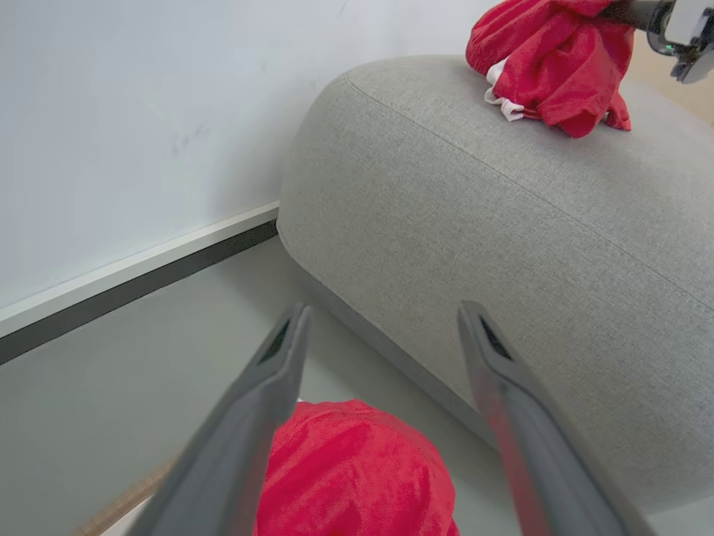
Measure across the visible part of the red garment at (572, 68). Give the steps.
Physical span ≈ 14.0 cm
Opposite edges: (474, 68), (626, 68)
Span in the image = 626 − 474 = 152 px
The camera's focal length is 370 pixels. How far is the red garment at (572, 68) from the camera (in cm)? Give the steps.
Depth = focal length × physical span ÷ span in the image = 370 × 14.0 ÷ 152 = 34.1 cm
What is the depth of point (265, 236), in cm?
63.4
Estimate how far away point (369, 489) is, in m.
0.259
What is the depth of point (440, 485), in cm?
27.5
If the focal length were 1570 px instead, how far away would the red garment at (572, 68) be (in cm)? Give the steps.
Depth = focal length × physical span ÷ span in the image = 1570 × 14.0 ÷ 152 = 144.6 cm
